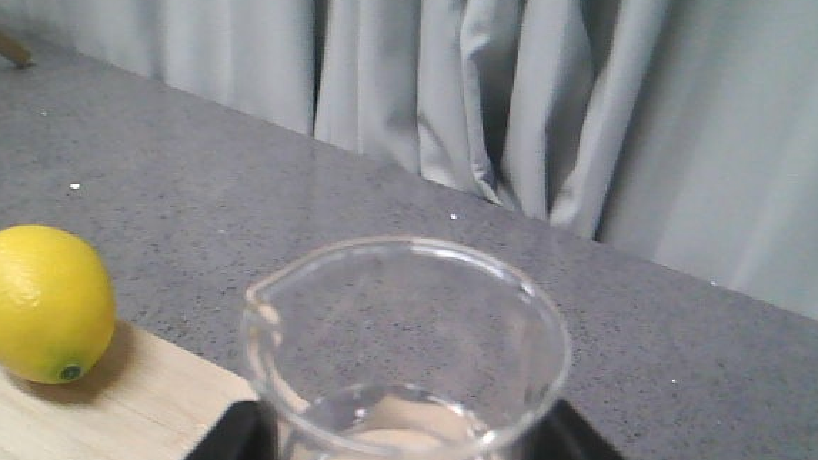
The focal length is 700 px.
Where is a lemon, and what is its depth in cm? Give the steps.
Pixel: (34, 283)
Endpoints: (23, 227), (55, 383)
Size in the image = sqrt((55 - 23)^2 + (383 - 227)^2) = 159 px
Actual size: about 7.8 cm
Depth = focal length * actual size / size in the image = 700 * 7.8 / 159 = 34.3 cm
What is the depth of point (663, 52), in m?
0.532
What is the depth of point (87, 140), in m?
0.615
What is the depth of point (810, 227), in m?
0.517
